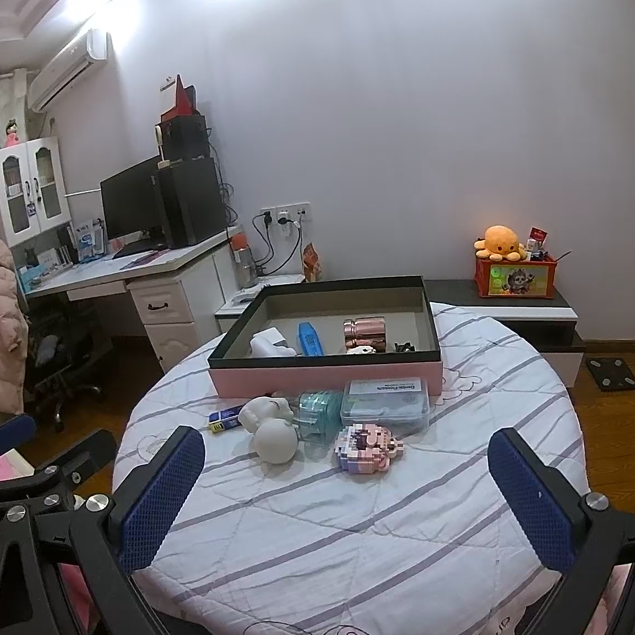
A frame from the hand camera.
[request] how far away is the striped white cloth seen at (309,564) from the pink brick toy seen at (364,448)
[A] 0.120 meters [B] 0.061 meters
[reply] A
[request] Would you mind estimating how wide the pink brick toy is?
[A] 0.063 meters [B] 0.102 meters [C] 0.262 meters [D] 0.163 meters
[reply] A
[request] Which object lies further away from the lens, the pink brick toy or the orange plush?
[A] the pink brick toy [B] the orange plush
[reply] B
[request] What distance separates the striped white cloth from the camera?
[A] 0.216 meters [B] 0.149 meters
[reply] A
